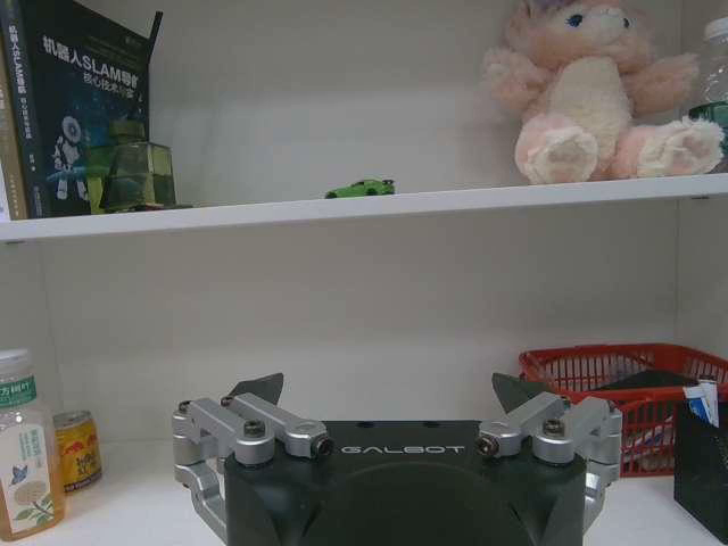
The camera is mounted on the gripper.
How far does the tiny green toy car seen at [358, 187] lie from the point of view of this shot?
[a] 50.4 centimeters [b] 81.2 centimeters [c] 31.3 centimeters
a
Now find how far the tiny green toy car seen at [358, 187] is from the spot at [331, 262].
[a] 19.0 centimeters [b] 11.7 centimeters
a
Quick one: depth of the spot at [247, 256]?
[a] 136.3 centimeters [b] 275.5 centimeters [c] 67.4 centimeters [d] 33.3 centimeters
c
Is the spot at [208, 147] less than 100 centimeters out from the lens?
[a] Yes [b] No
a
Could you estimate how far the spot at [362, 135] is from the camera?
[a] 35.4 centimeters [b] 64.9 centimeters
b
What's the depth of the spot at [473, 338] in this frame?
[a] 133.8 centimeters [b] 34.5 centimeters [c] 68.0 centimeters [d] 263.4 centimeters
c
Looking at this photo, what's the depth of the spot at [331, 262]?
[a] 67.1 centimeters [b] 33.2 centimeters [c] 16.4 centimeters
a
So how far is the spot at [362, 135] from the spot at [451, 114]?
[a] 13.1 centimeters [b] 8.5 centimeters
a
